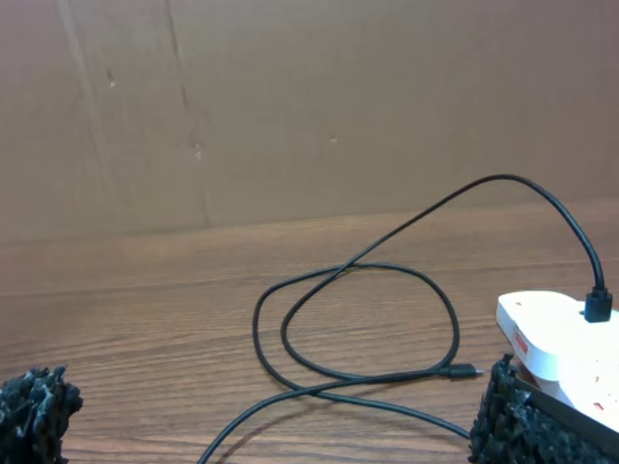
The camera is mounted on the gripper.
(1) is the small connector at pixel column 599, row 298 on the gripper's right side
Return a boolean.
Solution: True
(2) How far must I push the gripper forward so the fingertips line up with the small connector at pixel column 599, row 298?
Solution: 6.4 inches.
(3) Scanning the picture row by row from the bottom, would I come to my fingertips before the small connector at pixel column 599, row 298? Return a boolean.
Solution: True.
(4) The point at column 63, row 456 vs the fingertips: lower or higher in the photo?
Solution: Lower.
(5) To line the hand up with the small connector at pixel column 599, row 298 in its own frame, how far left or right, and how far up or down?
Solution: Right: 8.1 inches, down: 3.1 inches.
